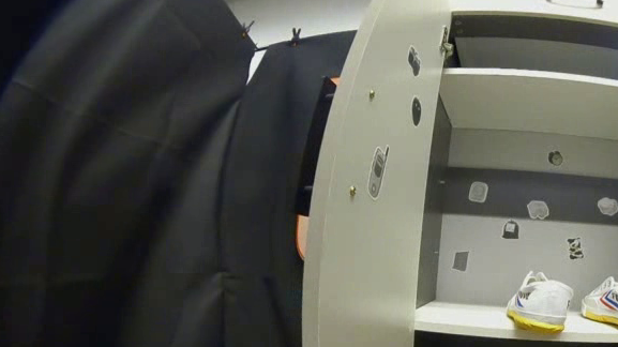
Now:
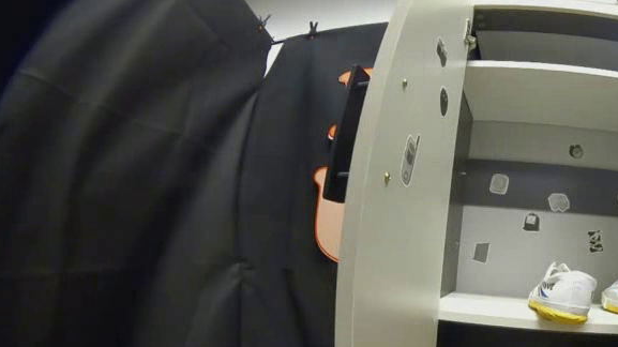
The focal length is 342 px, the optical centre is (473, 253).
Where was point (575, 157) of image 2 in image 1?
[555, 164]
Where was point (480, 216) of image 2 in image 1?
[459, 225]
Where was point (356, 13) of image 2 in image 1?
[340, 19]
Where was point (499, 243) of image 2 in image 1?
[478, 251]
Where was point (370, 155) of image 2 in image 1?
[334, 168]
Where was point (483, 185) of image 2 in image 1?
[462, 194]
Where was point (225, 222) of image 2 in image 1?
[207, 230]
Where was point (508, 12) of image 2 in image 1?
[487, 18]
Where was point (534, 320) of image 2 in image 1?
[511, 330]
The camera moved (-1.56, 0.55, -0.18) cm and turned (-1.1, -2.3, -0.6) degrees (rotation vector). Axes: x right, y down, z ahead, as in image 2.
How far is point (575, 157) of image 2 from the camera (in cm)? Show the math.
Match in image 1: (555, 164)
Lens distortion: too large to triangulate
Estimated depth ≈ 72.9 cm
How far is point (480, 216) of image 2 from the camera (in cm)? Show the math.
Match in image 1: (459, 225)
Lens distortion: small
With the camera's turn undone = (459, 225) rotated by (1.1, 2.3, 0.6) degrees = (473, 218)
Disparity in x = 473 - 480 = -7 px, too small to triangulate
Estimated depth ≈ 76.2 cm
